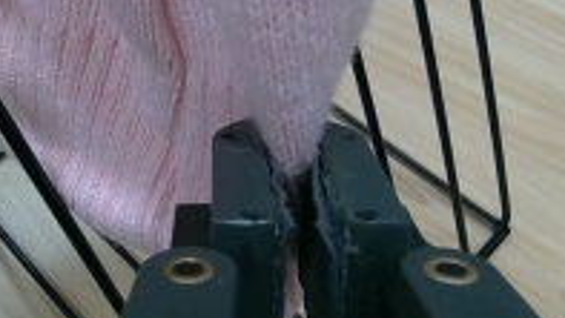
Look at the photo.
[request] For this image, determine the depth of pixel <242, 24>. [m] Reply in plain English.
[reply] Relative to the camera, pixel <242, 24> sits at a depth of 0.085 m.
[request] For this image, determine the depth of pixel <225, 84>. [m] Reply in plain English.
[reply] The distance between the lens and pixel <225, 84> is 0.111 m.
[request] Distance of pixel <242, 24> relative to pixel <463, 265>, in m? Reply in plain English.
[reply] A straight line from pixel <463, 265> to pixel <242, 24> would be 0.042 m long.
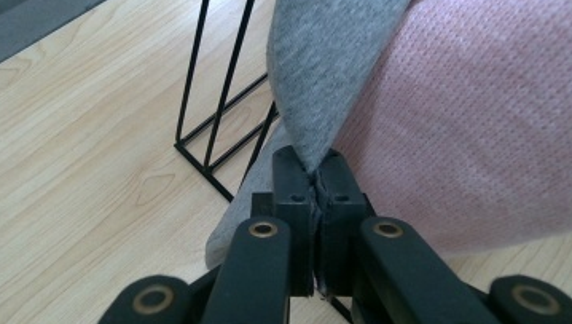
[request] For this image, determine the depth of pixel <359, 248>. [m] Reply in plain English.
[reply] Relative to the camera, pixel <359, 248> sits at a depth of 0.071 m.
[request] For this image, determine the depth of pixel <442, 244>. [m] Reply in plain English.
[reply] The distance between the lens and pixel <442, 244> is 0.095 m.
[request] Distance of pixel <301, 249> relative to pixel <442, 244>, in m? Reply in plain English.
[reply] A straight line from pixel <442, 244> to pixel <301, 249> would be 0.041 m long.
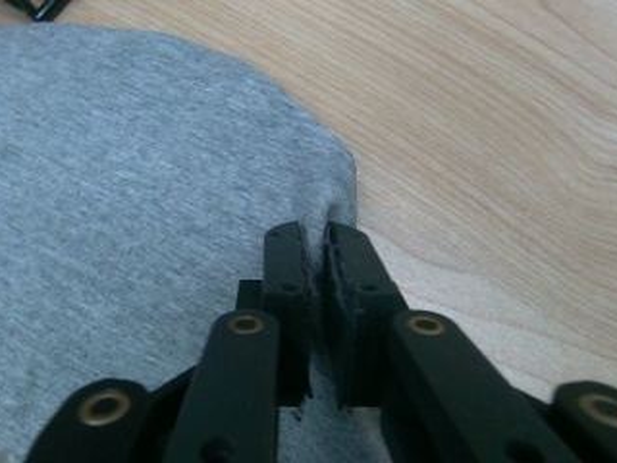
[request] For this image, determine the depth of pixel <170, 278>. [m] Reply in plain English.
[reply] Relative to the camera, pixel <170, 278> sits at a depth of 0.110 m.
[request] For this image, determine the depth of pixel <531, 253>. [m] Reply in plain English.
[reply] The distance between the lens and pixel <531, 253> is 0.117 m.
[request] Distance of pixel <29, 336> relative to pixel <440, 288>, in m? Reply in plain English.
[reply] A straight line from pixel <440, 288> to pixel <29, 336> would be 0.102 m long.
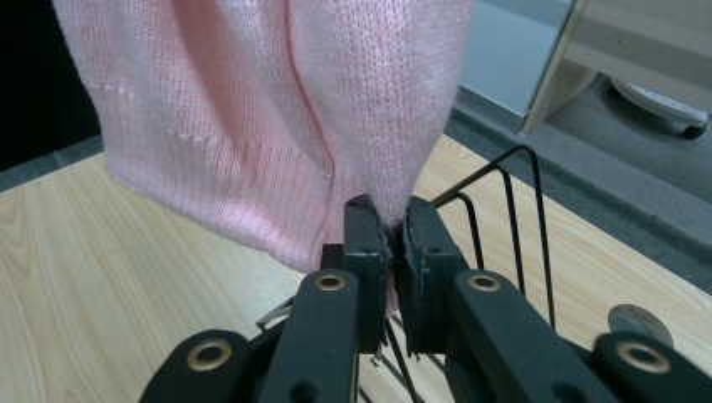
[request] For this image, determine the depth of pixel <66, 185>. [m] Reply in plain English.
[reply] Relative to the camera, pixel <66, 185> sits at a depth of 0.426 m.
[request] For this image, determine the depth of pixel <187, 116>. [m] Reply in plain English.
[reply] The distance between the lens and pixel <187, 116> is 0.123 m.
[request] Distance of pixel <613, 195> relative to pixel <607, 153>, in m? Reply in plain English.
[reply] A straight line from pixel <607, 153> to pixel <613, 195> would be 0.226 m long.
